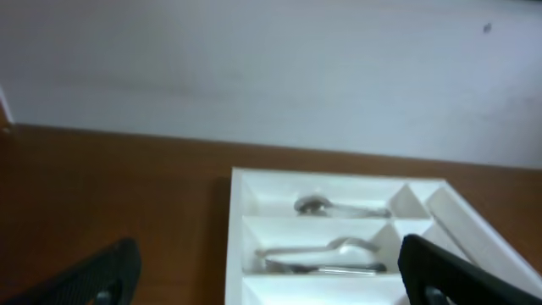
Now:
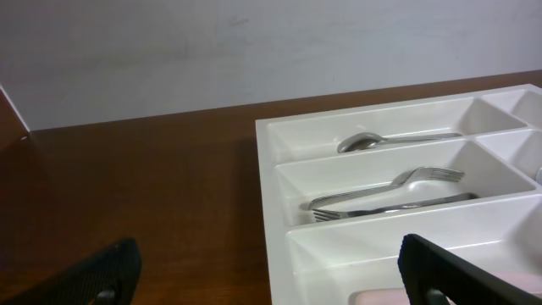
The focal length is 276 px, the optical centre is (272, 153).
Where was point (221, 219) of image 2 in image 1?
[190, 252]
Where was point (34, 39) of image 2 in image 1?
[43, 47]
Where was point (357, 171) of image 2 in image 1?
[305, 231]
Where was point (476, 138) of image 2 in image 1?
[394, 221]
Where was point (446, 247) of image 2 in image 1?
[352, 303]
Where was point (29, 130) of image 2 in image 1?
[12, 121]
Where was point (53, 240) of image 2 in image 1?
[39, 248]
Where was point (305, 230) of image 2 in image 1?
[256, 278]
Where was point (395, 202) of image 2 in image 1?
[327, 261]
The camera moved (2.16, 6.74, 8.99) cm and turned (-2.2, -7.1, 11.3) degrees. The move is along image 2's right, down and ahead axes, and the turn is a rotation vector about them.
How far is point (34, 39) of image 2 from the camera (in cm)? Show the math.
In image 1: (43, 47)
Lens distortion: small
Without the rotation = (43, 47) rotated by (2.2, 7.1, -11.3) degrees = (78, 85)
Parallax in y = 85 − 39 = 46 px
Pixels from centre = 85 − 153 = -68 px
Depth = (focal length × move down − pixels from centre × move ahead) ÷ parallax = (276 × 6.74 − (-68) × 8.99) ÷ 46 = (1860.24 − (-611.32)) ÷ 46 = 2471.56 ÷ 46 = 53.7 cm
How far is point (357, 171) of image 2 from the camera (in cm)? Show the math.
In image 1: (305, 231)
Lens distortion: small
Without the rotation = (305, 231) rotated by (2.2, 7.1, -11.3) degrees = (354, 210)
Parallax in y = 210 − 171 = 39 px
Pixels from centre = 210 − 153 = 57 px
Depth = (focal length × move down − pixels from centre × move ahead) ÷ parallax = (276 × 6.74 − 57 × 8.99) ÷ 39 = (1860.24 − 512.43) ÷ 39 = 1347.81 ÷ 39 = 34.6 cm
